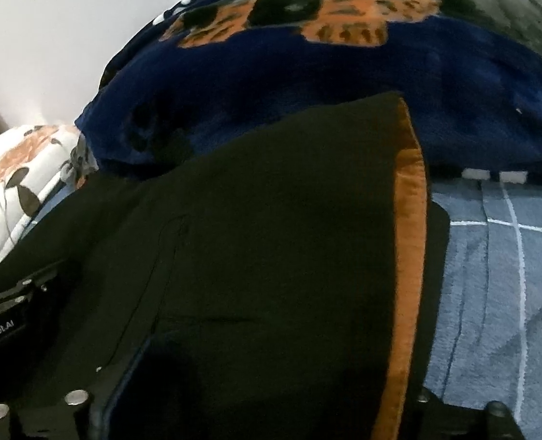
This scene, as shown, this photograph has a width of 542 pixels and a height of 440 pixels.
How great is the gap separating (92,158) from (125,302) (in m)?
0.197

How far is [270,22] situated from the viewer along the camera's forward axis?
0.159m

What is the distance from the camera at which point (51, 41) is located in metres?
0.367

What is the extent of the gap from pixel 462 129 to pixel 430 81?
3.0 centimetres

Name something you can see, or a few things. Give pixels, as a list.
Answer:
- orange inner waistband (410, 268)
- pants (251, 243)

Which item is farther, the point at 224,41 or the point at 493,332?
the point at 224,41

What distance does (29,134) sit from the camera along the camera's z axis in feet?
1.522

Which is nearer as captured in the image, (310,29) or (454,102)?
(454,102)

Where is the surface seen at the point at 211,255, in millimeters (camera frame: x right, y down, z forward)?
(-27, 16, 129)

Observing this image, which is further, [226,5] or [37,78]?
[37,78]

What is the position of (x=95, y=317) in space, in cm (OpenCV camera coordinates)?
(-10.4, 5.5, 14.5)

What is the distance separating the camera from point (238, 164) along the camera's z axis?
0.447 ft

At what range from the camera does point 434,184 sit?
16.0cm

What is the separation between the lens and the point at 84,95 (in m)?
0.455

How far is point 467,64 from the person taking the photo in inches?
4.30

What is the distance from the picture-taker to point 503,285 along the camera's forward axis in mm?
104

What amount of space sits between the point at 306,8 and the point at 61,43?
0.497 meters

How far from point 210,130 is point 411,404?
0.190m
